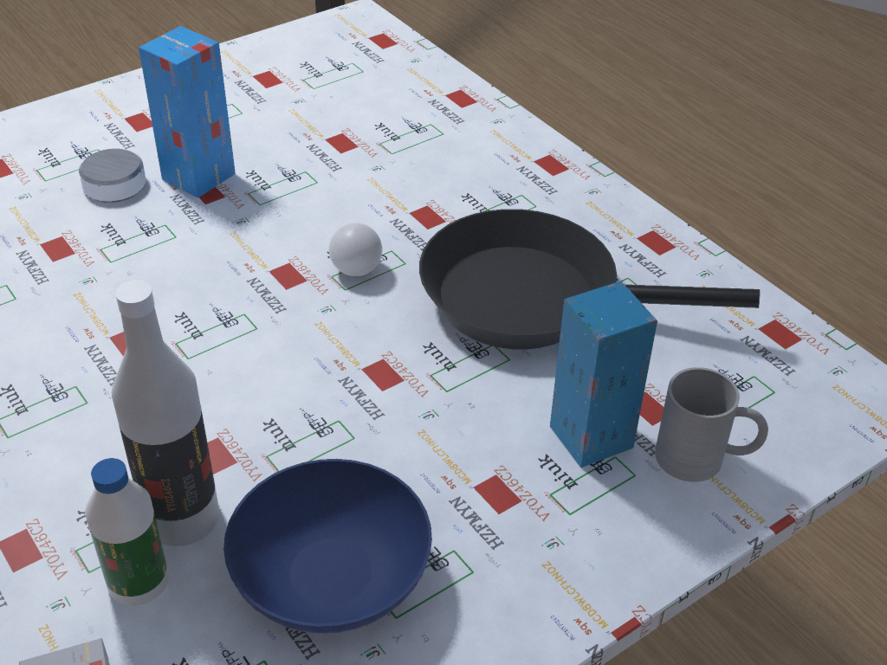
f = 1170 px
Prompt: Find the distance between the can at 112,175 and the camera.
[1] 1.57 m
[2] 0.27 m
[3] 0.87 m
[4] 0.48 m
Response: 1

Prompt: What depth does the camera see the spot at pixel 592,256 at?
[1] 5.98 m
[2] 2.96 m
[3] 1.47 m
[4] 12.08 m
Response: 3

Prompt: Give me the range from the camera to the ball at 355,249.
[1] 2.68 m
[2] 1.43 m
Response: 2

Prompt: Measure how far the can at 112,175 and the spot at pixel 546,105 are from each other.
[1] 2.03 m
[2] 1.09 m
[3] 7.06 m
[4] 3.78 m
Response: 1

